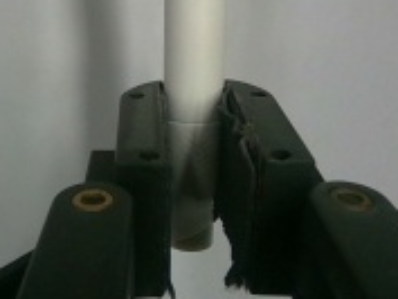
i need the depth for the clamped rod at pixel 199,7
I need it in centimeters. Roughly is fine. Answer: 8 centimeters.
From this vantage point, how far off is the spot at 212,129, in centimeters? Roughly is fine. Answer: 9 centimeters.
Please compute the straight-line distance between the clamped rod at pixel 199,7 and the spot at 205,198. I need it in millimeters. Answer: 38 millimeters.
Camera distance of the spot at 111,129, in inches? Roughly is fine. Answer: 6 inches.
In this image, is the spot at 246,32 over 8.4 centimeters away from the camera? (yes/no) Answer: Yes.
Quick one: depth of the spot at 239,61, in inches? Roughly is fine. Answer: 6 inches.
